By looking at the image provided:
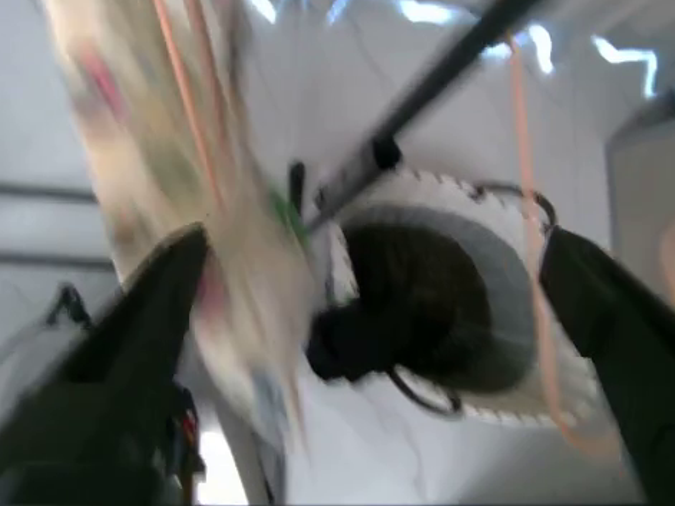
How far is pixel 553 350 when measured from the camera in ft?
2.723

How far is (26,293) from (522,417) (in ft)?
3.162

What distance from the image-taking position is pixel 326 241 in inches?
27.29

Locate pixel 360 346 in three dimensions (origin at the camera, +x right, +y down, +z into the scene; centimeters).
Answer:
(3.1, 12.5, 62.8)

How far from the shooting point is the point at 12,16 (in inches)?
38.16

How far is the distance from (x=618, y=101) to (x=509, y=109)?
14.18 inches

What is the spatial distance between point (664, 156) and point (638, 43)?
301 millimetres

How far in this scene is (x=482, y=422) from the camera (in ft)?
3.793

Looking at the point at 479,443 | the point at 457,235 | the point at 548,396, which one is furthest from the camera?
the point at 479,443

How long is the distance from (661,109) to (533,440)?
1.017 metres

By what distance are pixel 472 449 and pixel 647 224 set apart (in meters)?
0.740

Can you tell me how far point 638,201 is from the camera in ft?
4.025

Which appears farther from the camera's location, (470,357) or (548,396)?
(470,357)

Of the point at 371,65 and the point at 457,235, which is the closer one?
the point at 457,235

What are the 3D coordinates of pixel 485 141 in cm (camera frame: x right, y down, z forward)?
(39.3, -29.8, 123.0)

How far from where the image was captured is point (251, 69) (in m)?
1.085

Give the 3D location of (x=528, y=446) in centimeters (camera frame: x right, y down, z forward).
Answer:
(48.9, 49.6, 117.8)

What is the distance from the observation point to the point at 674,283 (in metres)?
1.135

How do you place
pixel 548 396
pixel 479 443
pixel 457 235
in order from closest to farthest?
pixel 548 396 → pixel 457 235 → pixel 479 443

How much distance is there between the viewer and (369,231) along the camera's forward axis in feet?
3.302

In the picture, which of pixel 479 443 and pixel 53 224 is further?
pixel 479 443

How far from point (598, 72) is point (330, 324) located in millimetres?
1177

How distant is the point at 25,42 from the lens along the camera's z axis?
0.973m
